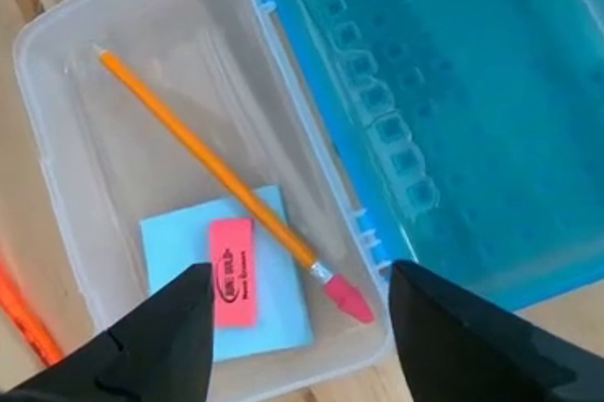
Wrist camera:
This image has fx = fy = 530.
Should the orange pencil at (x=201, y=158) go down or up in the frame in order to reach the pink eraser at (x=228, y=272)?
Down
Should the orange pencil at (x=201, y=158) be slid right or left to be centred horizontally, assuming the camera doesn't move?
Right
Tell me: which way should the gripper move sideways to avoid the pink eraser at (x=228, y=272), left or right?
Right
